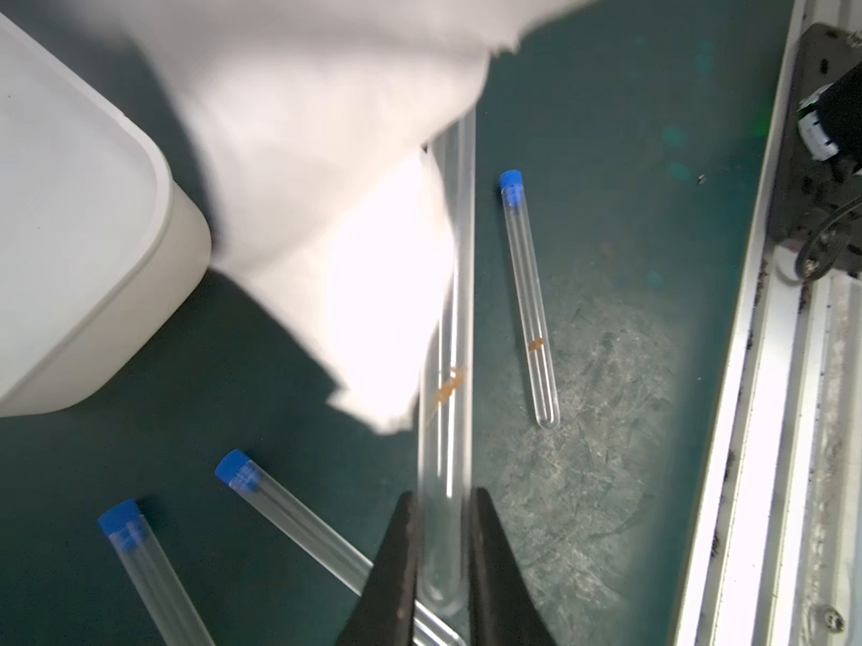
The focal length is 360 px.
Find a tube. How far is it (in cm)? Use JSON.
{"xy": [513, 196], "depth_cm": 25.0}
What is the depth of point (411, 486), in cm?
20.9
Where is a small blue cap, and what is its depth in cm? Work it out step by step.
Location: (237, 472)
Endpoints: (222, 459), (258, 486)
Apparent size = sqrt((258 - 222)**2 + (486 - 459)**2) = 45 px
Real size ~ 2.4 cm
Depth = focal length * real size / apparent size = 360 * 2.4 / 45 = 19.2 cm
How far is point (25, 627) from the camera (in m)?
0.185
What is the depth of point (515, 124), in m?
0.273
